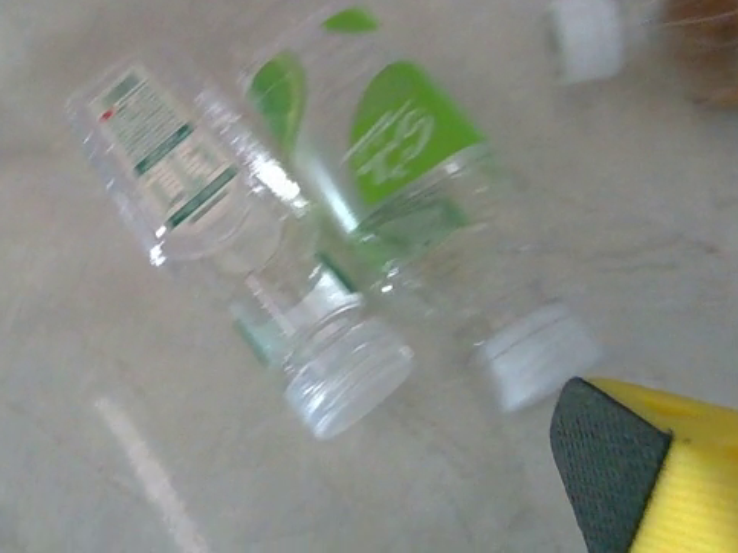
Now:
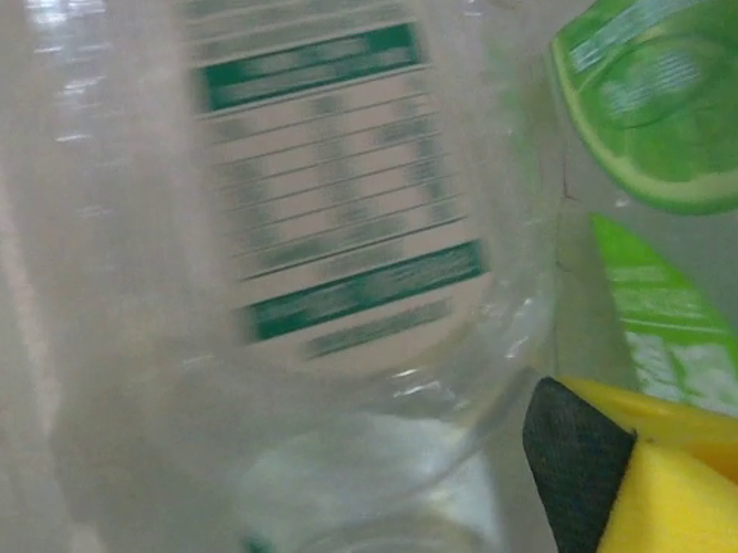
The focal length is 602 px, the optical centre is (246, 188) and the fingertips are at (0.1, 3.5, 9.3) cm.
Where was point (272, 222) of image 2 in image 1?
[167, 193]
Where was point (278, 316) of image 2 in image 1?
[178, 217]
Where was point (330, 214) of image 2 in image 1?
[183, 183]
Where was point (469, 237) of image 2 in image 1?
[227, 166]
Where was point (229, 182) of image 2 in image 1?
[152, 189]
